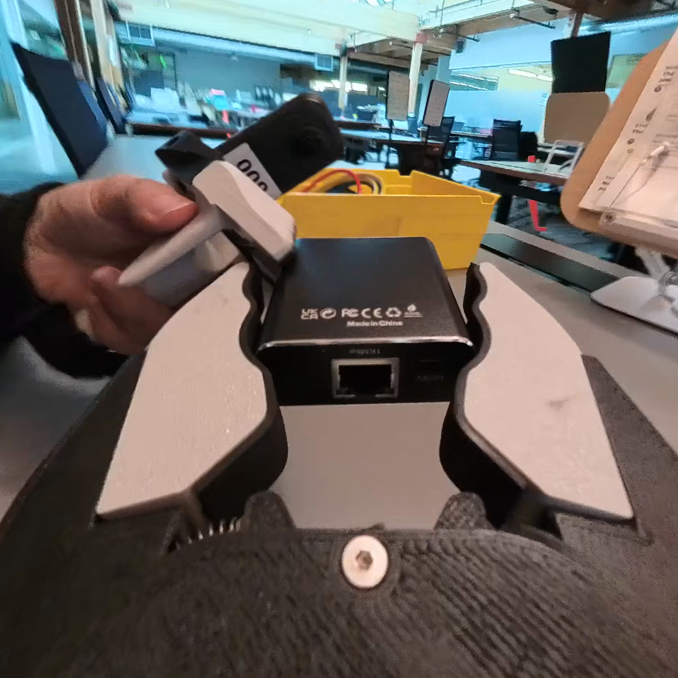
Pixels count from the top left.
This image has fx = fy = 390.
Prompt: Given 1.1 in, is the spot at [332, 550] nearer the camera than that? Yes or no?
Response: No

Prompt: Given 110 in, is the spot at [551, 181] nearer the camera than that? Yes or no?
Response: Yes

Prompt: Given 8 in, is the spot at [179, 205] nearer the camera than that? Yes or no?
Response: Yes

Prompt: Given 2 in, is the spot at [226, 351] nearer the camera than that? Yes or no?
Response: No

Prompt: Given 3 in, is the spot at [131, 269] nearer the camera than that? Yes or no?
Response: No

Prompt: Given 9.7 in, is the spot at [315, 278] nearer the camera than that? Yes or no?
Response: Yes

